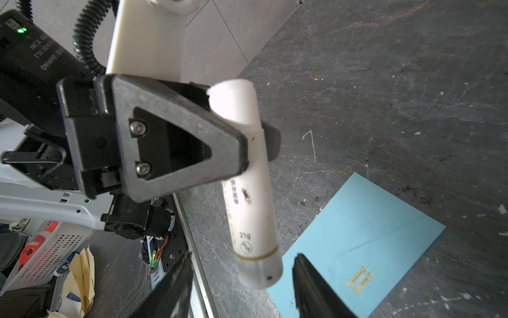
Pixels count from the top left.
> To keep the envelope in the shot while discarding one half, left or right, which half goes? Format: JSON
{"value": "left"}
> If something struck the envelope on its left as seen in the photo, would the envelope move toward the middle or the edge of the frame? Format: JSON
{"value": "the edge"}
